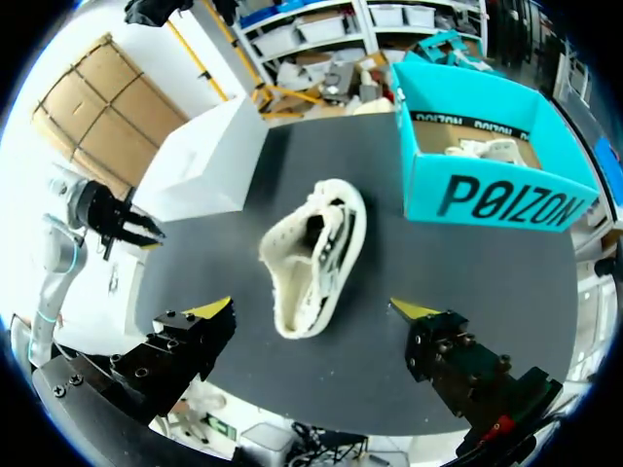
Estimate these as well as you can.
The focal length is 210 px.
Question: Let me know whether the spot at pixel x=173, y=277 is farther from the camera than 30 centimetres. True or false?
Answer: true

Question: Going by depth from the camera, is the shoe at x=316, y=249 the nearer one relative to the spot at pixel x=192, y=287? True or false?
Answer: true

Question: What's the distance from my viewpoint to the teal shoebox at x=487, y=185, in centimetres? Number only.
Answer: 18.3

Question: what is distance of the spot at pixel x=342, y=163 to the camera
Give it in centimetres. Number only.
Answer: 41.6

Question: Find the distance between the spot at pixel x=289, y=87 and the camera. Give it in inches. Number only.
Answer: 77.8

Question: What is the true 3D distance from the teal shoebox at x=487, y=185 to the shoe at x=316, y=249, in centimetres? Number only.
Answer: 23.3

